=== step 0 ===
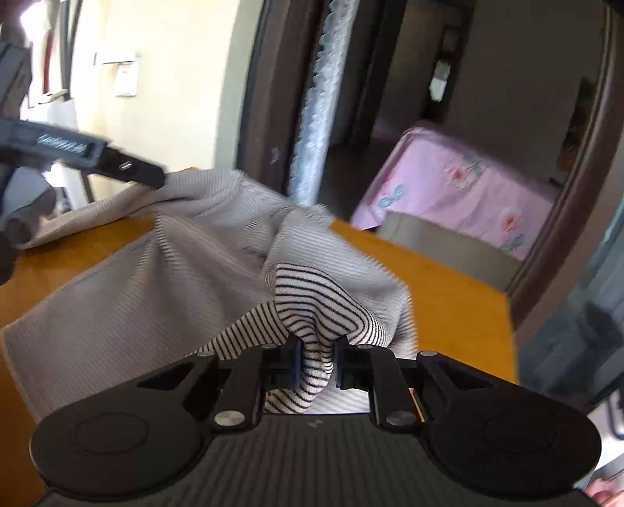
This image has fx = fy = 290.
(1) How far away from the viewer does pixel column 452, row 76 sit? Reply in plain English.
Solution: Pixel column 452, row 76 sits 249.8 centimetres from the camera.
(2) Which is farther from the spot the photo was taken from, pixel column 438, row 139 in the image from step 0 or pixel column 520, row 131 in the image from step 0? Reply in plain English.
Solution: Depth comparison of pixel column 438, row 139 in the image from step 0 and pixel column 520, row 131 in the image from step 0: the farther is pixel column 520, row 131 in the image from step 0.
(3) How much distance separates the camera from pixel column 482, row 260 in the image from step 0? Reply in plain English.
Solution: Measured from the camera, pixel column 482, row 260 in the image from step 0 is 118.2 centimetres away.
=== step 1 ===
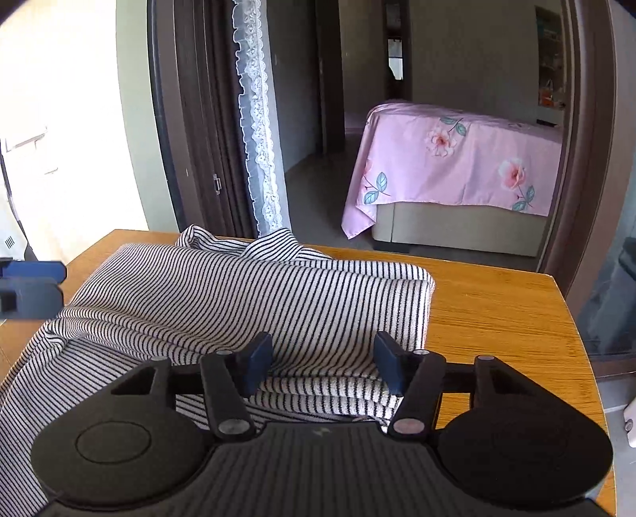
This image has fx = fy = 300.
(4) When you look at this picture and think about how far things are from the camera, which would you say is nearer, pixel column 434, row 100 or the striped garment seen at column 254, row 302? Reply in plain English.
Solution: In this photo, of pixel column 434, row 100 and the striped garment seen at column 254, row 302, the one closer to the camera is the striped garment seen at column 254, row 302.
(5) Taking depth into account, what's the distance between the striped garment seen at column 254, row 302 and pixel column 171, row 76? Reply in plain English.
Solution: In the real scene, the striped garment seen at column 254, row 302 and pixel column 171, row 76 are separated by 49.9 centimetres, point to point.
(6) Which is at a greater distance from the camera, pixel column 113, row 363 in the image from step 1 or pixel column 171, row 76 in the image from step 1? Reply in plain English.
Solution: Comparing how far pixel column 113, row 363 in the image from step 1 and pixel column 171, row 76 in the image from step 1 are from the camera, the farther is pixel column 171, row 76 in the image from step 1.
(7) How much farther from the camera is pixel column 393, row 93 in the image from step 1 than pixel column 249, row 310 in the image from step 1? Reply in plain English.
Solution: Along the optical axis, pixel column 393, row 93 in the image from step 1 is offset behind pixel column 249, row 310 in the image from step 1 by 330.8 centimetres.
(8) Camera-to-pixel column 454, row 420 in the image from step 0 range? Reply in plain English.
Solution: Looking through the camera, pixel column 454, row 420 in the image from step 0 is about 5.3 centimetres away.
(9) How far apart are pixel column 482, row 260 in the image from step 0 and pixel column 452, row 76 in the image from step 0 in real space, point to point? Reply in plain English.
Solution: Measured point to point, pixel column 482, row 260 in the image from step 0 and pixel column 452, row 76 in the image from step 0 are 258.5 centimetres apart.
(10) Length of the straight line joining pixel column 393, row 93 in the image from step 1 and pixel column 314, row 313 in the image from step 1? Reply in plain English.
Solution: The segment joining pixel column 393, row 93 in the image from step 1 and pixel column 314, row 313 in the image from step 1 has a length of 425.1 centimetres.
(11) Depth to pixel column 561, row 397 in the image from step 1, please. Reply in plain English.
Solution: The depth of pixel column 561, row 397 in the image from step 1 is 13.5 centimetres.
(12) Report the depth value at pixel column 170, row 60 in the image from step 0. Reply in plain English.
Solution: The camera is separated from pixel column 170, row 60 in the image from step 0 by 48.7 centimetres.
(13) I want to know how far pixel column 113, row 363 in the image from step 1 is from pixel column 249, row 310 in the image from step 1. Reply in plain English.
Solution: Measured point to point, pixel column 113, row 363 in the image from step 1 and pixel column 249, row 310 in the image from step 1 are 10.8 centimetres apart.
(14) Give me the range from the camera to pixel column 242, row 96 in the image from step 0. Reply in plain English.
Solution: Seen from the camera, pixel column 242, row 96 in the image from step 0 lies at a depth of 57.8 centimetres.
